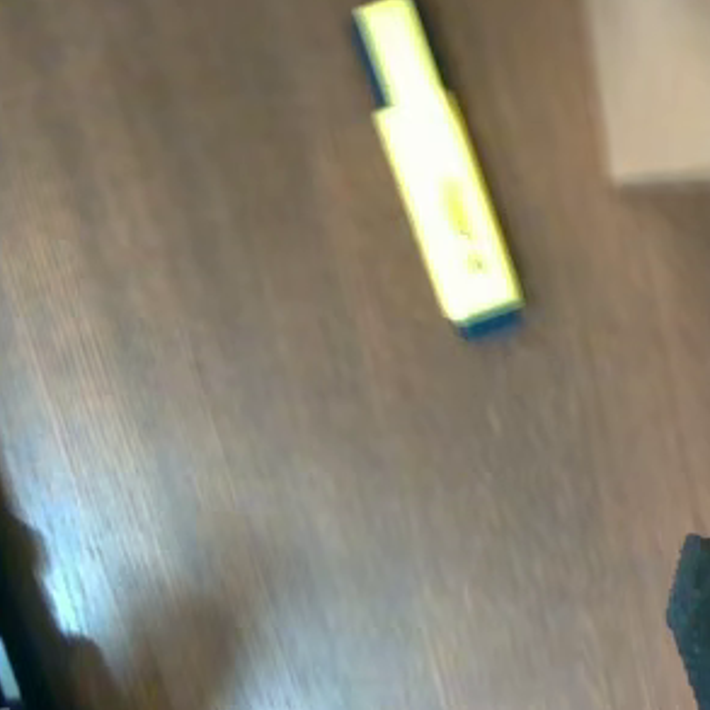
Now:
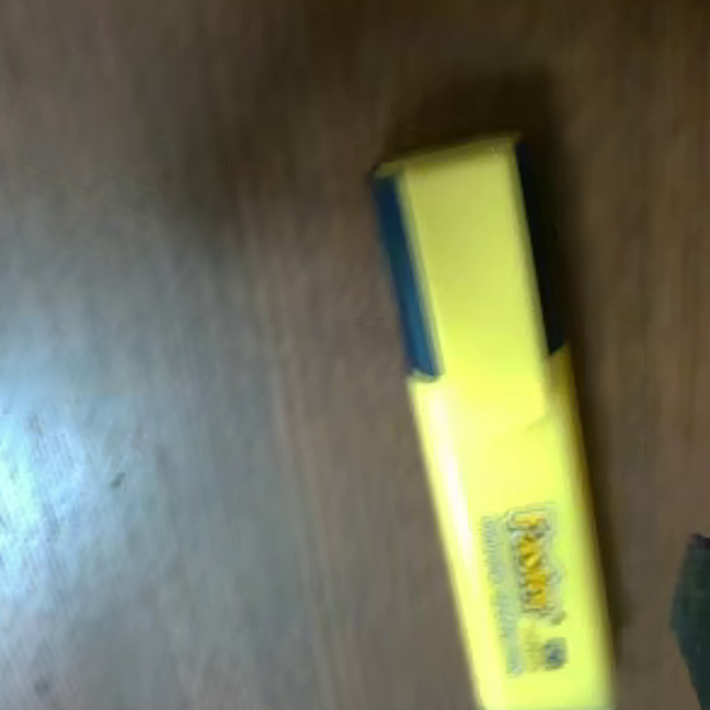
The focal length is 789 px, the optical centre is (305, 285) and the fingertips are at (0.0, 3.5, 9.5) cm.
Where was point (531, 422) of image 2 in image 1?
[440, 124]
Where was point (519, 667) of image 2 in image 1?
[460, 273]
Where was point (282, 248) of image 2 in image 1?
[311, 69]
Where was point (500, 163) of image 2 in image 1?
[405, 1]
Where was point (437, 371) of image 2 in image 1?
[390, 104]
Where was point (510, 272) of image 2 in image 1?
[418, 49]
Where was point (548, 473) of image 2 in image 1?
[455, 153]
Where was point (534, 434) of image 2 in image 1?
[443, 131]
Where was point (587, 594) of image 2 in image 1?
[488, 223]
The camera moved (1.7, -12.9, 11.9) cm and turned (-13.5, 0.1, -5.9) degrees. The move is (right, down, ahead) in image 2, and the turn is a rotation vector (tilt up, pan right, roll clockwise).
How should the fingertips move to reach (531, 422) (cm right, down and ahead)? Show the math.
Same point in image 1: (440, 124)
Lens distortion: small
Corrected for the turn = (440, 124) rotated by (13.5, -0.1, 5.9) degrees = (476, -67)
Disparity in y = -67 - 422 = -489 px
Pixels from centre = -67 - 285 = -352 px
Depth = (focal length · move down - pixels from centre · move ahead) / disparity = (789 · (-12.9) - (-352) · 11.9) / (-489) = (-10178.1 - (-4188.8)) / (-489) = -5989.3 / (-489) = 12.2 cm
Right of the camera = (x - centre x) · depth / focal length = (531 - 305) · 12.2 / 789 = 3.5 cm
Down from the camera = (y - centre y) · depth / focal length = (422 - 285) · 12.2 / 789 = 2.1 cm
From the fingertips = (right, down, depth) - fingertips = (3.5, 2.1, 12.2) - (0.0, 3.5, 9.5) = (3.5, -1.4, 2.7) cm
Would closing now pinch that exact spot? no
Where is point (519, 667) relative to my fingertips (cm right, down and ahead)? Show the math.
Same point in image 1: (460, 273)
Lens distortion: small
Corrected for the turn = (460, 273) rotated by (13.5, -0.1, 5.9) degrees = (473, 100)
Disparity in y = 100 - 667 = -567 px
Pixels from centre = 100 - 285 = -185 px
Depth = (focal length · move down - pixels from centre · move ahead) / disparity = (789 · (-12.9) - (-185) · 11.9) / (-567) = (-10178.1 - (-2201.5)) / (-567) = -7976.6 / (-567) = 14.1 cm
Right of the camera = (x - centre x) · depth / focal length = (519 - 305) · 14.1 / 789 = 3.8 cm
Down from the camera = (y - centre y) · depth / focal length = (667 - 285) · 14.1 / 789 = 6.8 cm
From the fingertips = (right, down, depth) - fingertips = (3.8, 6.8, 14.1) - (0.0, 3.5, 9.5) = (3.8, 3.3, 4.6) cm
Would closing now pinch that exact spot? no
